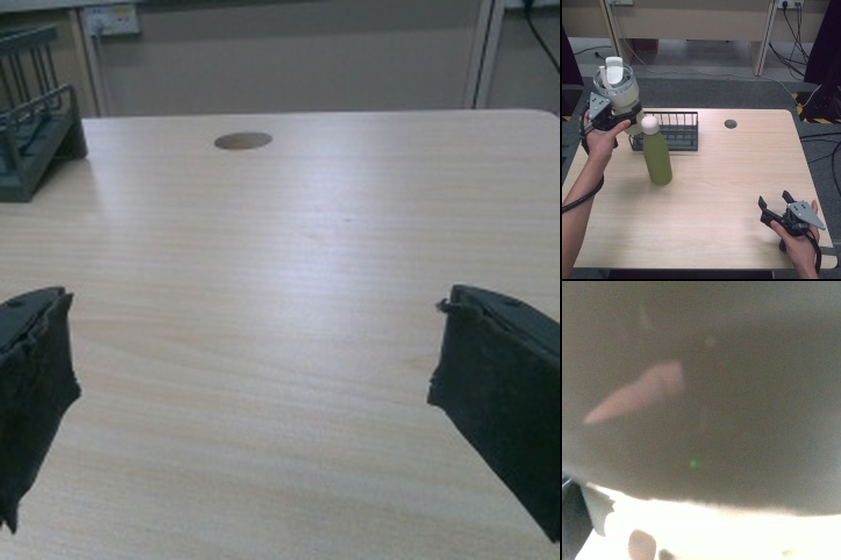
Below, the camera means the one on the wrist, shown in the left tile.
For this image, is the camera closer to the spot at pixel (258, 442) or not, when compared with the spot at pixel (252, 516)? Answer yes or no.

No.

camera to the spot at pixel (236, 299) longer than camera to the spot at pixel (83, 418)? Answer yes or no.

Yes.

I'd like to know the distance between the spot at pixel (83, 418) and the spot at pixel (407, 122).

It comes to 395 mm.

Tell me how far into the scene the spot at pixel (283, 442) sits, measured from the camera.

174 mm, roughly.

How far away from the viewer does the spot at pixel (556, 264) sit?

The depth is 268 mm.

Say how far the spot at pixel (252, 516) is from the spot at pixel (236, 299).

It's about 112 mm.

